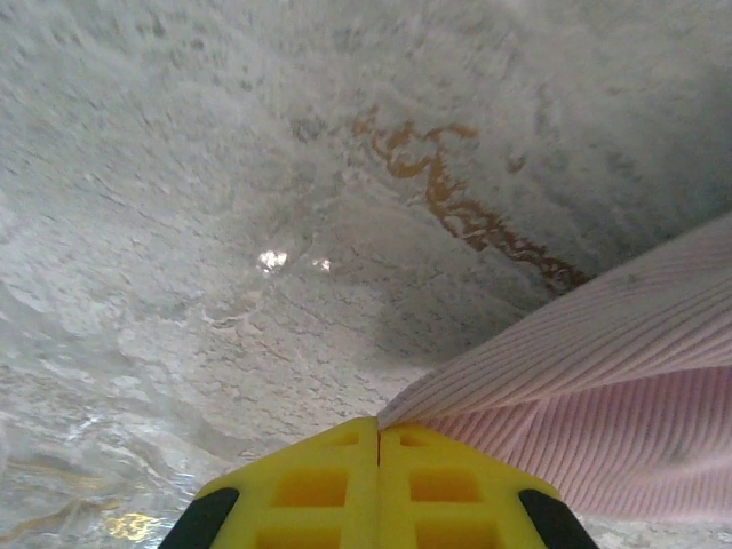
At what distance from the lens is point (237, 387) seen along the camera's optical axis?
0.450ft

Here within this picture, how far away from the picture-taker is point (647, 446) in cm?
12.0

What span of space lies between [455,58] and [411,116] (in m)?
0.01

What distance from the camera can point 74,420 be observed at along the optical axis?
0.15m

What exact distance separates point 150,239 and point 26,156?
0.03 m

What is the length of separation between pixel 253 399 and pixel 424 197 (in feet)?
0.27

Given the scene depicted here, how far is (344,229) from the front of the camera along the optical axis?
0.11 meters

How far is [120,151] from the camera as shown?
10.4 cm

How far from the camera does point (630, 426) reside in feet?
0.39

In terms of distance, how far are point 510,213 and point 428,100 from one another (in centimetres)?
3.3

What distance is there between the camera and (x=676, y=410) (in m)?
0.12

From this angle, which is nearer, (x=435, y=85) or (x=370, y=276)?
(x=435, y=85)

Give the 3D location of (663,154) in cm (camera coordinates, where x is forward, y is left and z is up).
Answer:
(9.9, -6.5, 2.7)

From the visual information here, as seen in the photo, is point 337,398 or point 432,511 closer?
point 432,511

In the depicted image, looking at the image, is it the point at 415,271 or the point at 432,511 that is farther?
the point at 415,271

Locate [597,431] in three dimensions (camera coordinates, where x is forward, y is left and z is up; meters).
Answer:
(0.119, -0.060, -0.042)

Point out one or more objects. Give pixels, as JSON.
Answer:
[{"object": "ribbed pink cloth", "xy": [595, 389]}]

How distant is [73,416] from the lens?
147 mm
